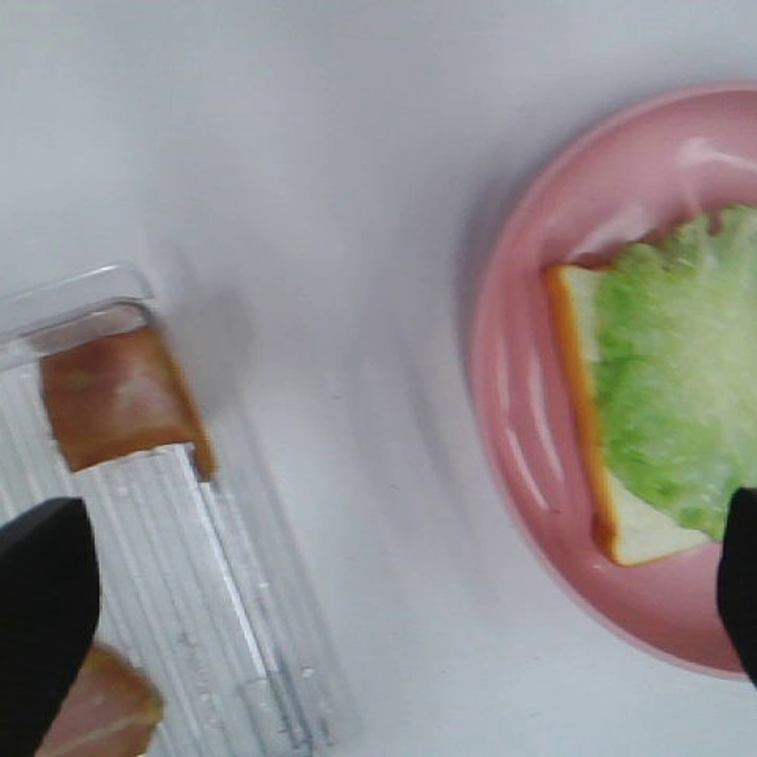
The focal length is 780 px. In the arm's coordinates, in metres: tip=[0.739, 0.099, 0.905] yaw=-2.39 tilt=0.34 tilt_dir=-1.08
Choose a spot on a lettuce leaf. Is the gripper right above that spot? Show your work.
Lettuce leaf: pixel (743, 396)
Going straight down, the gripper lands at: (356, 409)
Error right in the image ≈ 0.138 m
Error up in the image ≈ 0.009 m
Image right, in the arm's axes = (cos(yaw), sin(yaw)) = (cos(-2.39), sin(-2.39)) = (-0.731, -0.683)
Image up, in the arm's axes = (-sin(yaw), cos(yaw)) = (0.683, -0.731)
Move = error right * image right + error up * image up = 0.138 * (-0.731, -0.683) + 0.009 * (0.683, -0.731) = (-0.095, -0.101) m
New position = tip + move = (0.739, 0.099) + (-0.095, -0.101) = (0.644, -0.002) m
Distance to move = sqrt((-0.095)^2 + (-0.101)^2) = 0.139 m
Lined up (within 0.02 m)? 0.139 >= 0.02, so no
